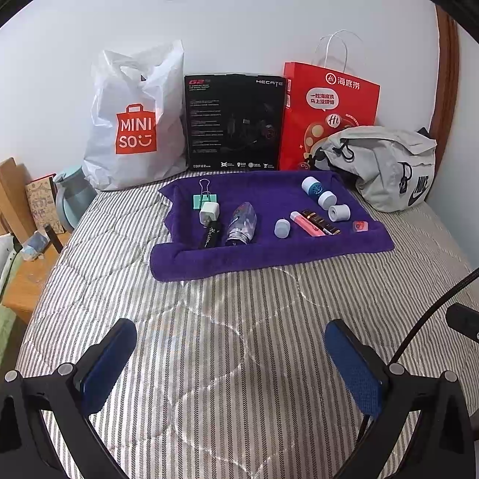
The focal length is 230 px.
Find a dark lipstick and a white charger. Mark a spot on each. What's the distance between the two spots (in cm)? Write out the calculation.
Dark lipstick: pixel (321, 220), depth ≈ 36.3 cm
White charger: pixel (209, 213), depth ≈ 35.0 cm
Difference across the image ≈ 18.8 cm
Depth difference = 36.3 − 35.0 = 1.3 cm
Distance = √(difference across the image² + depth difference²) = √(18.8² + 1.3²) = 18.8 cm
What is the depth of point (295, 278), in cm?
29.8
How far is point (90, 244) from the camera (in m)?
0.348
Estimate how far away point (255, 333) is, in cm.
24.4
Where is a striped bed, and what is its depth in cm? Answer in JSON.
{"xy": [234, 313], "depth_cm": 26.3}
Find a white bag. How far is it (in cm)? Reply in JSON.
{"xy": [134, 122], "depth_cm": 34.9}
